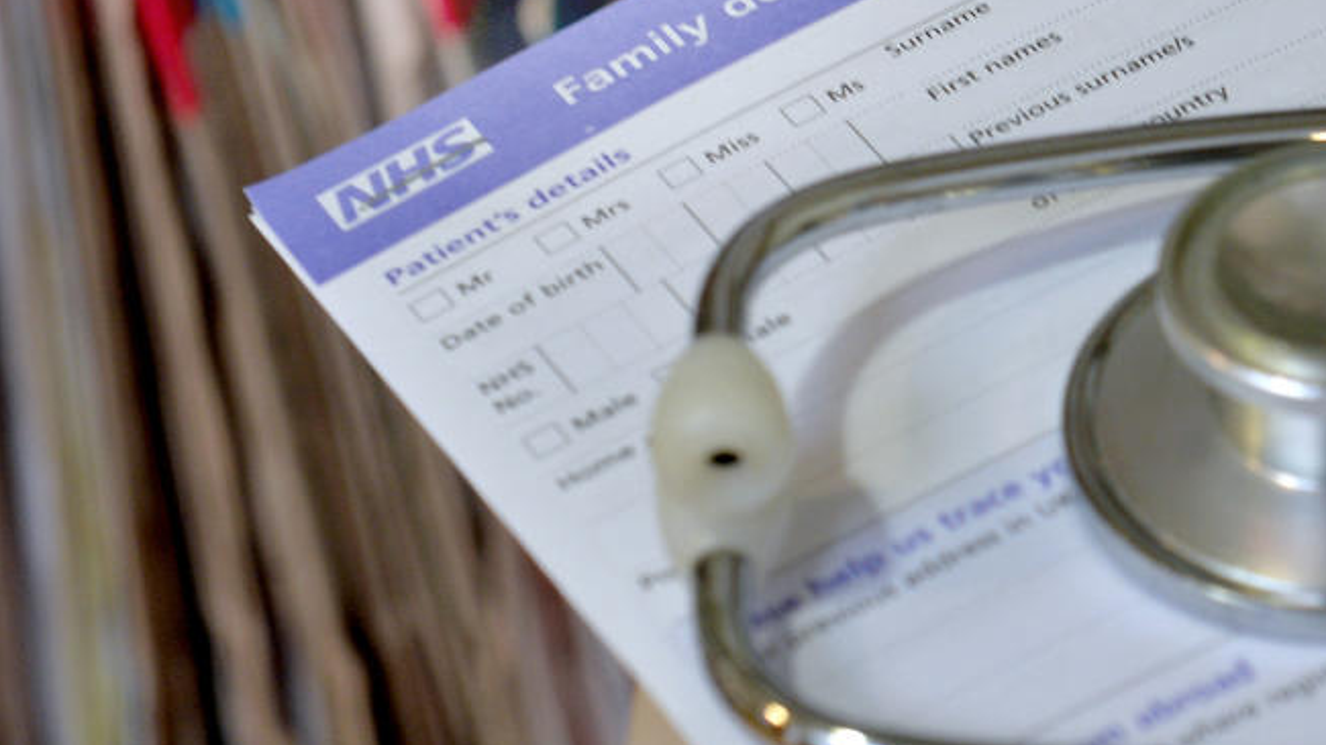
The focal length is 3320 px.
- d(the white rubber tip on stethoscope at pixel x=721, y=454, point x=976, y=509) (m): 0.02
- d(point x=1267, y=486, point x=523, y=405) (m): 0.07
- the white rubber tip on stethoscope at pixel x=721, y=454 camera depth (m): 0.27
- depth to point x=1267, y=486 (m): 0.27
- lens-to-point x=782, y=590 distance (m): 0.27
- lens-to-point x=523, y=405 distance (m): 0.29
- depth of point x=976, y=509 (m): 0.28
